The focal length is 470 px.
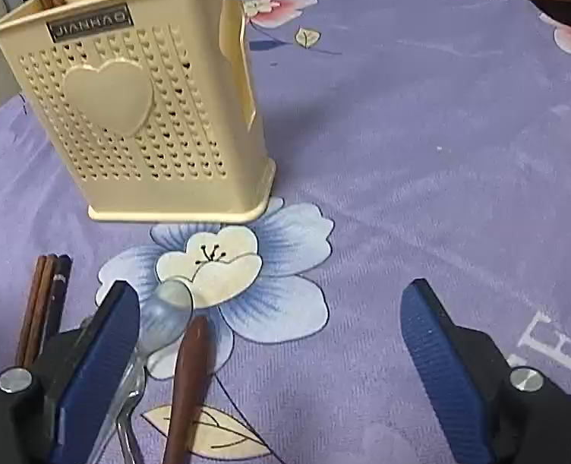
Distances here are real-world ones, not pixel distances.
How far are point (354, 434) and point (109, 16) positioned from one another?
0.224m

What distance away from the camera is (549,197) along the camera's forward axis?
0.251 metres

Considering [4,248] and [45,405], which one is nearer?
[45,405]

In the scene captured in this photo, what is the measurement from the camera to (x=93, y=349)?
91mm

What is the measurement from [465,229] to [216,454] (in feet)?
0.572

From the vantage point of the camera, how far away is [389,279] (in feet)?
0.786

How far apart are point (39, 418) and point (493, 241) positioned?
23.1cm

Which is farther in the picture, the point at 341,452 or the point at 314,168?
the point at 314,168

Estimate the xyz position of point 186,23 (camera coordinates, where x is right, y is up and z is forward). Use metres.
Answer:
(-0.046, 0.097, 0.199)

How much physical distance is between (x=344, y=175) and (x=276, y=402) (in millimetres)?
159

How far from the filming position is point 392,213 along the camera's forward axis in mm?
272

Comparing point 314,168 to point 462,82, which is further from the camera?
point 462,82

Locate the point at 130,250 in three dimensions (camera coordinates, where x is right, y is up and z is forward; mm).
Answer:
(-101, -14, 295)

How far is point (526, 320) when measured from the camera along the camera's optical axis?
200mm

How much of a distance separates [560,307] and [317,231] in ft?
0.477

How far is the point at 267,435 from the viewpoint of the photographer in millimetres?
194

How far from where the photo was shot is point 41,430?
0.071 meters

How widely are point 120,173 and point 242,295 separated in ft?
0.375

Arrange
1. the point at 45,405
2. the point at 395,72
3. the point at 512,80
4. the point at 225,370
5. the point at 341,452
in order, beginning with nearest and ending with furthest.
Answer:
1. the point at 45,405
2. the point at 341,452
3. the point at 225,370
4. the point at 512,80
5. the point at 395,72

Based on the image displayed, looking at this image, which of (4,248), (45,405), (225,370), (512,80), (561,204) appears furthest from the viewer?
(512,80)

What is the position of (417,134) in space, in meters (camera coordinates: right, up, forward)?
(0.096, 0.068, 0.321)

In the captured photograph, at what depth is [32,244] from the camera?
12.33 inches

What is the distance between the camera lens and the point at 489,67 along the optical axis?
36.2 cm
